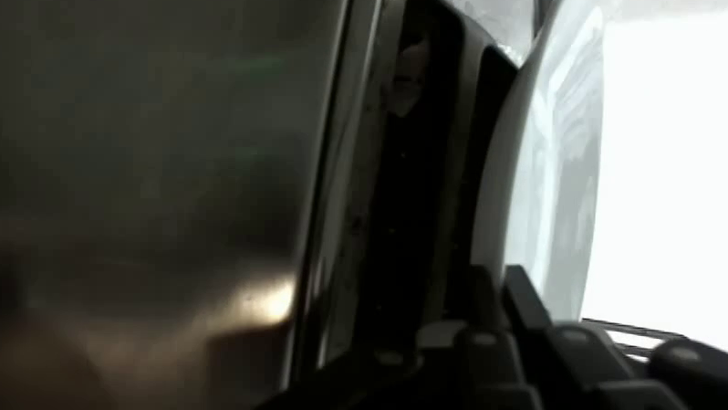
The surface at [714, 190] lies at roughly fifty-nine centimetres from the camera.
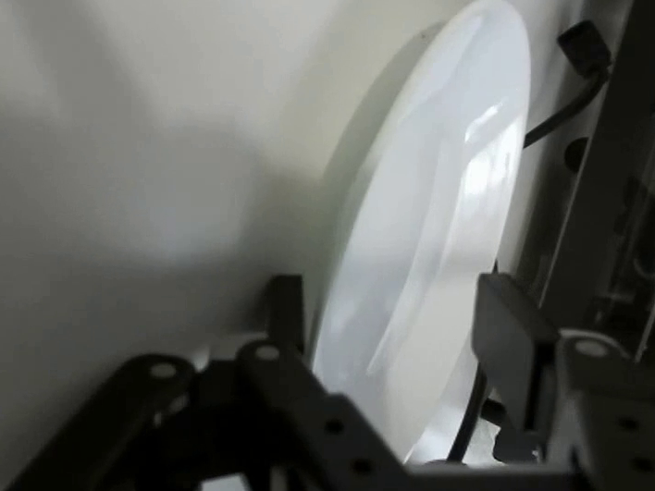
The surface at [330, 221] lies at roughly nineteen centimetres from the camera.
